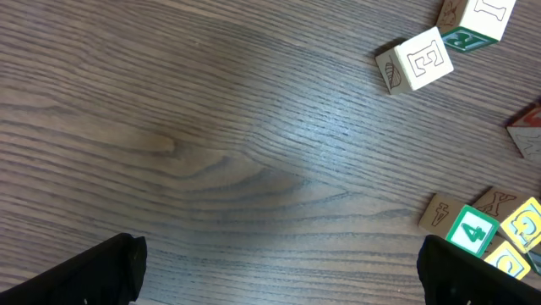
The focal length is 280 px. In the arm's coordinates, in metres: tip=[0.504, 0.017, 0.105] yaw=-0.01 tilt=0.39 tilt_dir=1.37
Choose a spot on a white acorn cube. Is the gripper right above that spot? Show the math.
White acorn cube: at (414, 63)
Spot straight below the gripper: (258, 188)
Error right in the picture ≈ 0.097 m
Error up in the picture ≈ 0.085 m
Picture right, in the arm's axes = (cos(yaw), sin(yaw)) = (cos(-0.01), sin(-0.01)) = (1.000, -0.010)
Picture up, in the arm's axes = (-sin(yaw), cos(yaw)) = (0.010, 1.000)
Move = error right × picture right + error up × picture up = 0.097 × (1.000, -0.010) + 0.085 × (0.010, 1.000) = (0.098, 0.084) m
Target = tip + move = (0.504, 0.017) + (0.098, 0.084) = (0.602, 0.101) m
Distance to move = √(0.098² + 0.084²) = 0.129 m
Lined up (within 0.02 m)? 0.129 ≥ 0.02, so no
